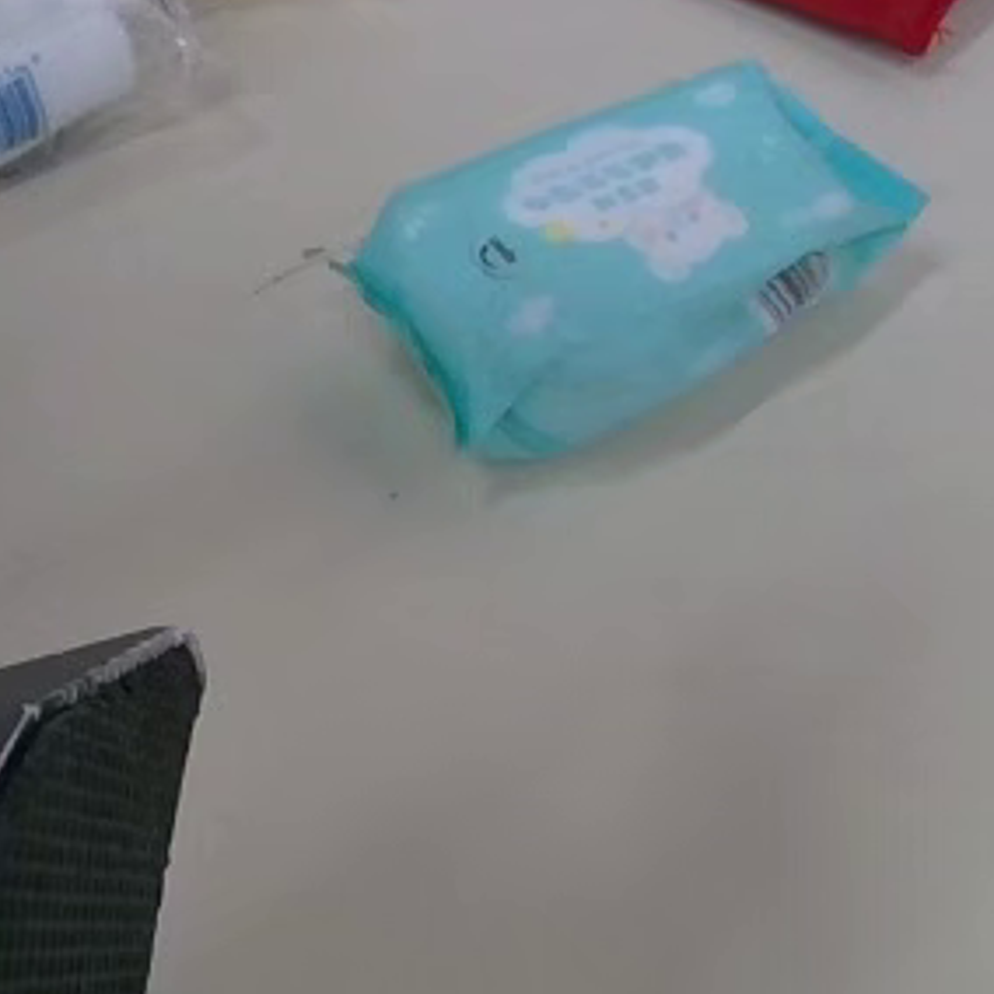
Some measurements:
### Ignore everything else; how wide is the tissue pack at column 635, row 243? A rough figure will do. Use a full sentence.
To fit around the tissue pack at column 635, row 243, the fingers should spread 0.05 metres.

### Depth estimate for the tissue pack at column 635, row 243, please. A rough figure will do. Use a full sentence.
The camera sees the tissue pack at column 635, row 243 at a depth of 0.21 metres.

